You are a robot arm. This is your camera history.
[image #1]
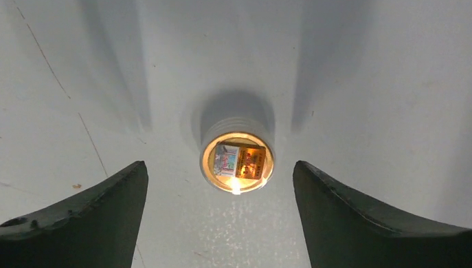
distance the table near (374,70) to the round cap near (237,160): 80 millimetres
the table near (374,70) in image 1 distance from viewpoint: 146 millimetres
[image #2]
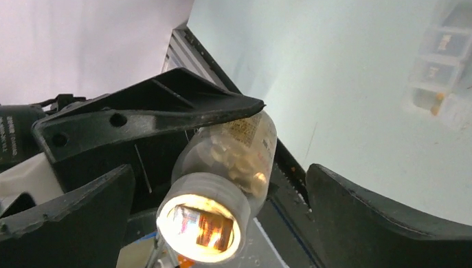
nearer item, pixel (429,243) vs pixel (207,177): Pixel (429,243)
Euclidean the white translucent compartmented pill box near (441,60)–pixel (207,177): 306 millimetres
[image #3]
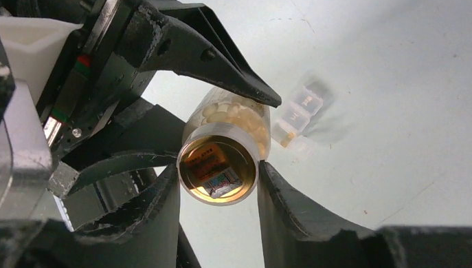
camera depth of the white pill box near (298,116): 430 millimetres
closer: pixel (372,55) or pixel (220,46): Pixel (220,46)
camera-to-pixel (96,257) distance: 46 millimetres
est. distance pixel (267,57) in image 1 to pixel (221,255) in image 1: 136 millimetres
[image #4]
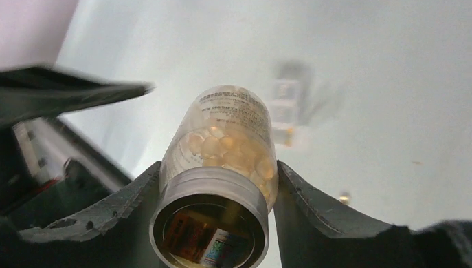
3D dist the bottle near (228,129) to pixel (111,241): 76 millimetres
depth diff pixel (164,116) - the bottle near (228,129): 343 millimetres
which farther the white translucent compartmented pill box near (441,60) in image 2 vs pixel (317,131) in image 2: Pixel (317,131) in image 2
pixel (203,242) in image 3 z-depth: 422 millimetres
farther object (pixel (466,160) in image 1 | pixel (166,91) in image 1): Pixel (466,160) in image 1
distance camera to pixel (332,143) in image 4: 370 millimetres
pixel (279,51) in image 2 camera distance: 481 millimetres
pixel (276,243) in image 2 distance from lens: 525 millimetres
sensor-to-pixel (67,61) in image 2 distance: 661 millimetres
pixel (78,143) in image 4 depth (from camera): 562 millimetres
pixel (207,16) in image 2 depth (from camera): 623 millimetres
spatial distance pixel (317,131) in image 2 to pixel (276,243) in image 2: 221 millimetres
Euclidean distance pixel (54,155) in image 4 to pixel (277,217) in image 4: 600 millimetres
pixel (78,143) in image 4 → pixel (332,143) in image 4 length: 469 millimetres
